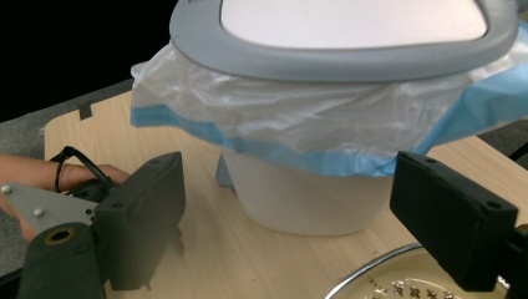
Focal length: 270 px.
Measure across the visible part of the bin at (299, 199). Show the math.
True size ~ 22.8 cm
Opposite edges: (132, 117), (521, 117)
Apparent size = 521 - 132 = 389 px
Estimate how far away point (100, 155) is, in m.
0.433
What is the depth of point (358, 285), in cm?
18.6
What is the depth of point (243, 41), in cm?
14.1
